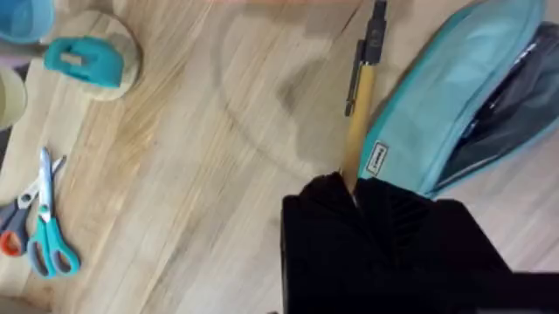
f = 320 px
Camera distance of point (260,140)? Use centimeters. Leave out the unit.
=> 38.7
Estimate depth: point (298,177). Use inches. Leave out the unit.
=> 15.5
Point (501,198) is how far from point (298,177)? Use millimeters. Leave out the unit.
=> 235
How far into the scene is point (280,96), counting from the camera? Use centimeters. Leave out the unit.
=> 36.8
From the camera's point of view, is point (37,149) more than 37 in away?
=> No.
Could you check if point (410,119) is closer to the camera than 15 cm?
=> No.
